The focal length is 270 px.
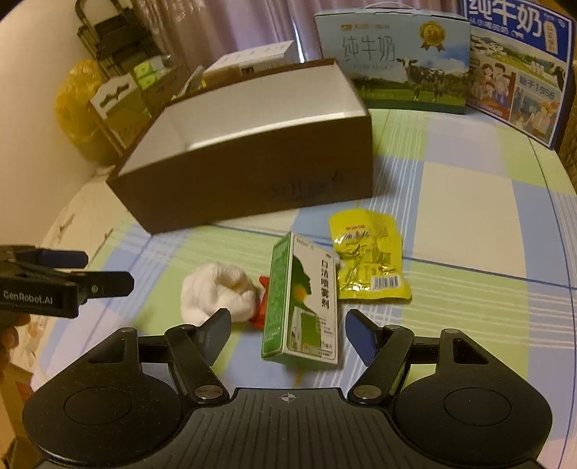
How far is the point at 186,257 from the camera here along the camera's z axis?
13.54 inches

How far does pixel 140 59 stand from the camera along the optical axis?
129.3cm

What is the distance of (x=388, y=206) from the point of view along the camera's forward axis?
0.315 metres

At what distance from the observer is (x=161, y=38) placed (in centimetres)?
127.5

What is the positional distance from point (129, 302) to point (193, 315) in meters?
0.137

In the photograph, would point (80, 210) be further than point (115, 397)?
Yes

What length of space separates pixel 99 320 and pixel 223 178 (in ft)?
0.886

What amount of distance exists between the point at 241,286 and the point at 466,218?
0.276 m

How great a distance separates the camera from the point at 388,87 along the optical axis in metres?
0.413

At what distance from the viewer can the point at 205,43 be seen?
125.3 cm

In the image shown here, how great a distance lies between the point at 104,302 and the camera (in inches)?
12.94

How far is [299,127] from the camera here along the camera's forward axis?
0.249 meters

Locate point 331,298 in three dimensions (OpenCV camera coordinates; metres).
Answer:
(0.039, 0.044, 0.238)

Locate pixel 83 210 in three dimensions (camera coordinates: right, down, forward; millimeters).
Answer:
(-1075, -206, 1109)

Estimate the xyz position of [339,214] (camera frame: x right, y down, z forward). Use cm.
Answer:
(5.6, -3.9, 29.1)

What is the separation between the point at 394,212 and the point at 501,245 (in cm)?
14.3

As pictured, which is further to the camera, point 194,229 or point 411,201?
point 194,229

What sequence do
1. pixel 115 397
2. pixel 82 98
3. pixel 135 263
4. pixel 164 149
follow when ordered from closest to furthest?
pixel 115 397 < pixel 135 263 < pixel 164 149 < pixel 82 98

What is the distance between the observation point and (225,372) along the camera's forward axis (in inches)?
9.41

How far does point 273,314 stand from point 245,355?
0.220ft

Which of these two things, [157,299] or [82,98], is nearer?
[157,299]

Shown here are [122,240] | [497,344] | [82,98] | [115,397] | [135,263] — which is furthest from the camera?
[82,98]

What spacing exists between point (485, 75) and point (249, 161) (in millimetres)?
485
